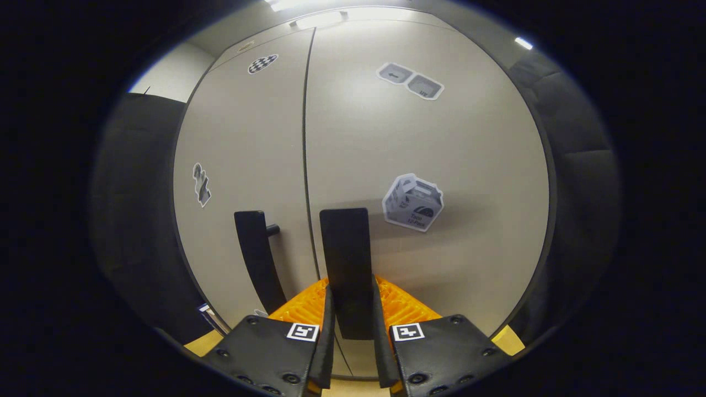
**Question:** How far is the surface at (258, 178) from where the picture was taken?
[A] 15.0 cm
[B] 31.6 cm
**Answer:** A

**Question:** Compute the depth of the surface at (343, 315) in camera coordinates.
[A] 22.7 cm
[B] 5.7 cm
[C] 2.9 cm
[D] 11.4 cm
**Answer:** D

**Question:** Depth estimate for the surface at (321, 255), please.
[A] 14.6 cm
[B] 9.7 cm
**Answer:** A

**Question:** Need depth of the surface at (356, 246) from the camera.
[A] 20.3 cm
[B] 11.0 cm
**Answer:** B

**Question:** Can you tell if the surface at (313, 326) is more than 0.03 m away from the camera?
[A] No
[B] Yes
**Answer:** B

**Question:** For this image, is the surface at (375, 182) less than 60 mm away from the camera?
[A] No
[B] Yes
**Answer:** A

